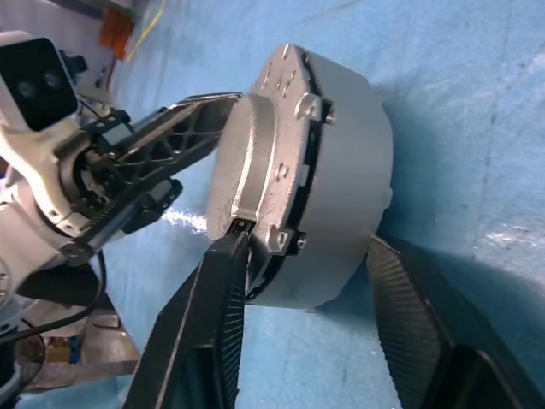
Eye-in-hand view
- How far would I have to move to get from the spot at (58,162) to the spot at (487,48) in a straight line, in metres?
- about 0.187m
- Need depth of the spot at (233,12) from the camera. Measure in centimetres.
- about 29.7cm
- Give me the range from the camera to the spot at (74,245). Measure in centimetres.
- about 14.7cm
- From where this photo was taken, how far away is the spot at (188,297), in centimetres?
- about 7.1cm
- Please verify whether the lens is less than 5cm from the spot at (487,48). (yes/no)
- no
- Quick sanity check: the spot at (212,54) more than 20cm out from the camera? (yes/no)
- yes
